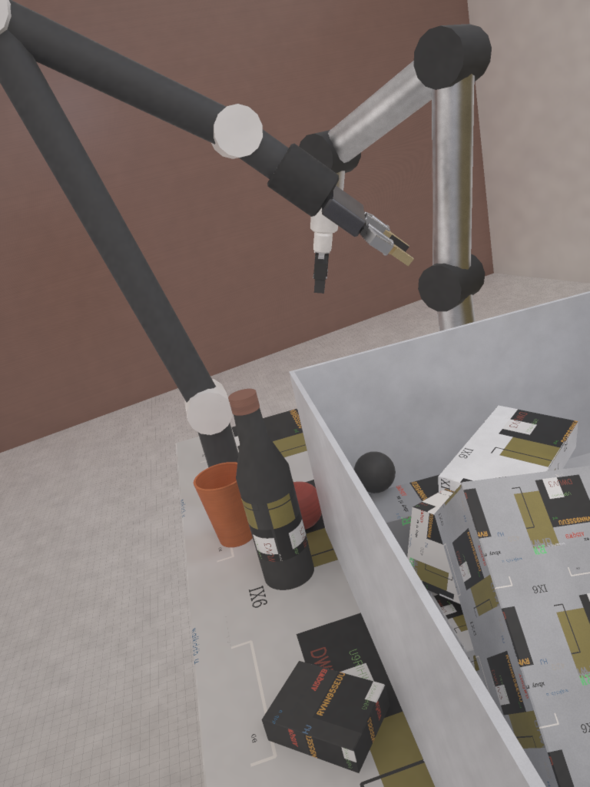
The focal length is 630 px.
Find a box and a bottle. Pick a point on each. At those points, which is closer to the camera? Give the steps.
Box: pixel (327, 715), depth ≈ 51.4 cm
Bottle: pixel (270, 499), depth ≈ 66.7 cm
Depths: 51.4 < 66.7
Closer: box
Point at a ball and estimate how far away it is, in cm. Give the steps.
Location: (375, 471)
Opposite edges: (366, 453), (386, 488)
Span in the image = sqrt((386 - 366)^2 + (488 - 453)^2) = 40 px
Real span ≈ 4.5 cm
Distance from the camera = focal length * real span / span in the image = 630 * 4.5 / 40 = 70.9 cm
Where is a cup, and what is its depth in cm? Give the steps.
Location: (223, 503)
Opposite edges: (213, 465), (230, 547)
Span in the image = sqrt((230 - 213)^2 + (547 - 465)^2) = 84 px
Real span ≈ 10.8 cm
Distance from the camera = focal length * real span / span in the image = 630 * 10.8 / 84 = 81.0 cm
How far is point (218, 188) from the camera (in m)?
3.740
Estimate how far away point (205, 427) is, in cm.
87.9
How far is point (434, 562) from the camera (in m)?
0.587
